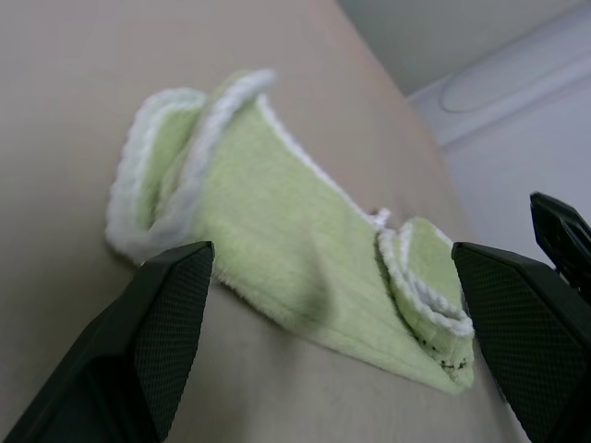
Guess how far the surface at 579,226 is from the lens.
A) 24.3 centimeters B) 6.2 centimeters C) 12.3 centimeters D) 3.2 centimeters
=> A
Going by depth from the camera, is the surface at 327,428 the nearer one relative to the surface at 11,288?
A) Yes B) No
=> B
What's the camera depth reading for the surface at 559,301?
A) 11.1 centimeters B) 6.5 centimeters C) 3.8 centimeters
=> B
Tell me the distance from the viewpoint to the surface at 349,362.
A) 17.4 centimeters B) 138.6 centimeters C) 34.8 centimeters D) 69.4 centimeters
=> A
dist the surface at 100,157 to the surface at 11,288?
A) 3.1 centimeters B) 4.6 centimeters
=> B
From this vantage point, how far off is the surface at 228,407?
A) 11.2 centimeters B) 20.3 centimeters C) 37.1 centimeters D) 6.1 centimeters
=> A
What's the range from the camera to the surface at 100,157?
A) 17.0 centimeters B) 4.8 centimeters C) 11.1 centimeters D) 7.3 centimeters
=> C
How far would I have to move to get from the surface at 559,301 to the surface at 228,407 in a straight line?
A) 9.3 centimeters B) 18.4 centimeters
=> A
